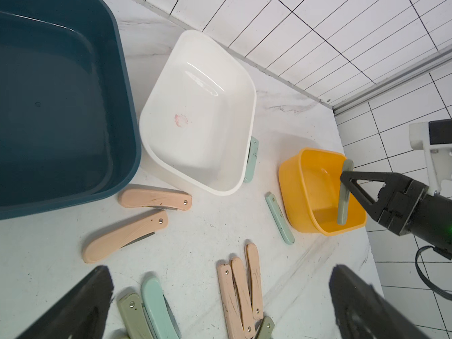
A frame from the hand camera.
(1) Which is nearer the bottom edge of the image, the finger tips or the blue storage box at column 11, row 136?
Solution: The finger tips.
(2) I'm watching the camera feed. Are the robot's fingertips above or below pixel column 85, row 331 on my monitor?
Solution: Above.
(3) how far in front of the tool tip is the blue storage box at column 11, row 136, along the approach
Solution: 14.8 centimetres.
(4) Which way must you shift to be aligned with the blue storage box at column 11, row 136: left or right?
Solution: Left.
